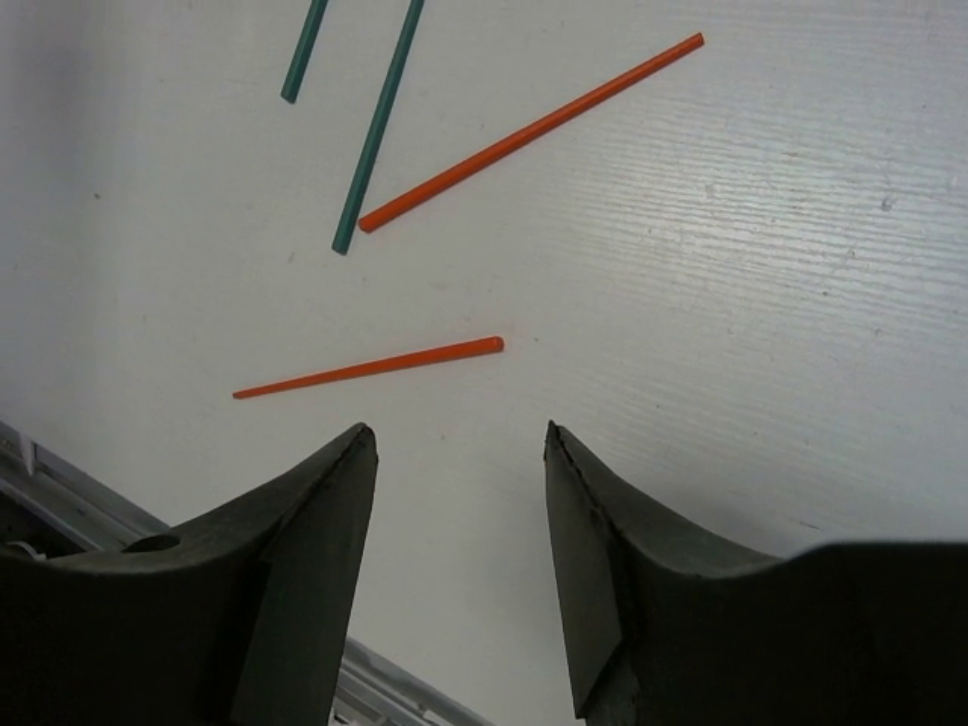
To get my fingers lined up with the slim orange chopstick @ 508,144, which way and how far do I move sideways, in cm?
Right by 1.7 cm.

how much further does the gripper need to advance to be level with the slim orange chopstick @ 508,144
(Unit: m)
About 0.183 m.

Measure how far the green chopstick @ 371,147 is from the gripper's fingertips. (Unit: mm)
About 226 mm.

